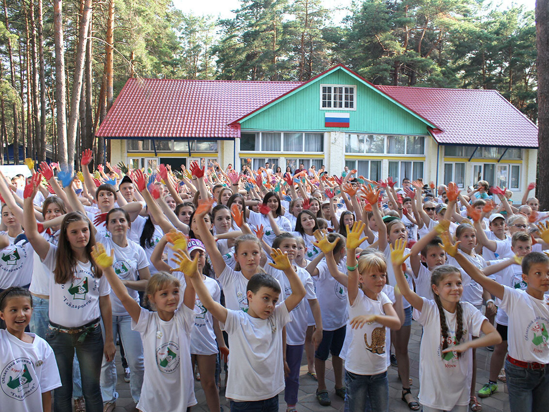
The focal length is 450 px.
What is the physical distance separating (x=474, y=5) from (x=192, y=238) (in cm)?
3728

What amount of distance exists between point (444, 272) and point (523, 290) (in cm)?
140

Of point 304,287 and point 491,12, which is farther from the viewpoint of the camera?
point 491,12

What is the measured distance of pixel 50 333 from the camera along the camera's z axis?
3.33 metres

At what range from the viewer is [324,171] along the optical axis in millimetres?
20484

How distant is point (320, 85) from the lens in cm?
2334

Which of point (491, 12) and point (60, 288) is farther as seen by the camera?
point (491, 12)

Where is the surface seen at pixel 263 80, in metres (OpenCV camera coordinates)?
(-0.88, -10.37, 37.09)

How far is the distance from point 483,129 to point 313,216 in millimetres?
23337

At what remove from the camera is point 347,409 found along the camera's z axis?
328cm

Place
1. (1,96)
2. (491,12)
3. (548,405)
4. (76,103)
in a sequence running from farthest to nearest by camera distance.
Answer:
(491,12), (1,96), (76,103), (548,405)

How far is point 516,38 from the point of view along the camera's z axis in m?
31.0

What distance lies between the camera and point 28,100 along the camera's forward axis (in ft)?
96.4

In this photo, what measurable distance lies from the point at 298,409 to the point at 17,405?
2.19 meters

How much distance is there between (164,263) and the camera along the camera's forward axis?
395 centimetres

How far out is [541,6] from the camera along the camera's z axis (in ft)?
29.9

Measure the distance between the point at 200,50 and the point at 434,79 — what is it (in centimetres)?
2065

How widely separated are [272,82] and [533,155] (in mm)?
15471

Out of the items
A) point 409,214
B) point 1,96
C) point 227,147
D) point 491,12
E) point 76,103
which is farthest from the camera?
point 491,12

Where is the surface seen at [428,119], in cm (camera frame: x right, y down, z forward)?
(852, -477, 2478)

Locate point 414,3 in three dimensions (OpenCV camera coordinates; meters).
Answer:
(10.32, -15.00, 33.22)

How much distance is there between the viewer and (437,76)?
32.2m

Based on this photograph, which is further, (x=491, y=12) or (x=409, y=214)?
(x=491, y=12)
